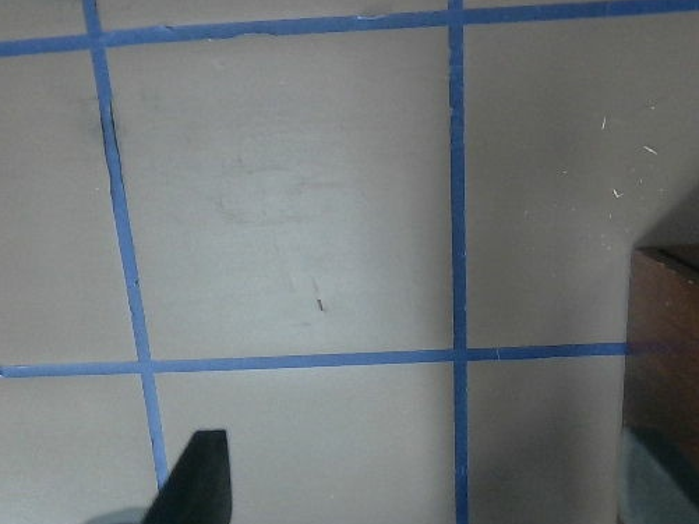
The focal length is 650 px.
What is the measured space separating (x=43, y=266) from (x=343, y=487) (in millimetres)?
274

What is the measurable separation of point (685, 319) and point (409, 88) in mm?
227

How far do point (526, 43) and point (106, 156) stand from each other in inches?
11.58

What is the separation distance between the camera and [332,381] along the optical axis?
476 millimetres

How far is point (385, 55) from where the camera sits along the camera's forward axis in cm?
43.0

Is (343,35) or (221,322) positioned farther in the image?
(221,322)

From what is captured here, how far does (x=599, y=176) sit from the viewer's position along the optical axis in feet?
1.430

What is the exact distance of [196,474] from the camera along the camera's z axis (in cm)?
11.9

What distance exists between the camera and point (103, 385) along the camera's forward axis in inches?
19.16

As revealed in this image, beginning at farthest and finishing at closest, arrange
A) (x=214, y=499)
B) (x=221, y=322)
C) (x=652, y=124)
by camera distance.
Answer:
(x=221, y=322), (x=652, y=124), (x=214, y=499)

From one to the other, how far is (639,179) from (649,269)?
2.50 inches

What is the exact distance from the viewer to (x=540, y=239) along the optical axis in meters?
0.446

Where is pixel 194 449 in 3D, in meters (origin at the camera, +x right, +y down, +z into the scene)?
(-0.030, 0.037, 0.128)

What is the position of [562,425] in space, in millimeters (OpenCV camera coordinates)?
(159, 122, 473)

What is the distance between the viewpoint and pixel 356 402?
0.478 m

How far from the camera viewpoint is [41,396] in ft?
1.612

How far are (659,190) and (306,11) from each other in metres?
0.266

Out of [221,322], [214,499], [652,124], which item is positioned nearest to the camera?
[214,499]

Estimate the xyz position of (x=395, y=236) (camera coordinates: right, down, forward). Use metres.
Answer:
(0.032, -0.018, 0.452)

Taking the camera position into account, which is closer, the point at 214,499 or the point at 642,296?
the point at 214,499

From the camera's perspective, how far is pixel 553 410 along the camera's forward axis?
47.1 cm

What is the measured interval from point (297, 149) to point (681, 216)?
0.879 feet
